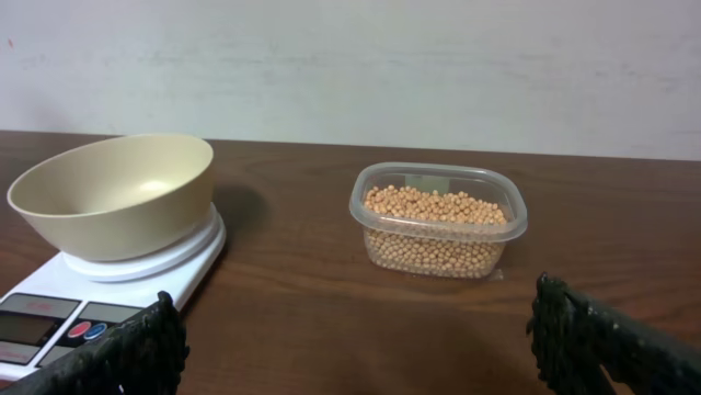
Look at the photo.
Question: The bowl near (113, 198) stays where it is. Does the white scale near (79, 295) need to move up or down in the image to get there?
Answer: Up.

Question: Would you say my fingertips are to the left of the bowl near (113, 198)?
Answer: No.

Question: right or left: which way should the white scale near (79, 295) be moved, in this photo, to come into line with the gripper?
Answer: Right.

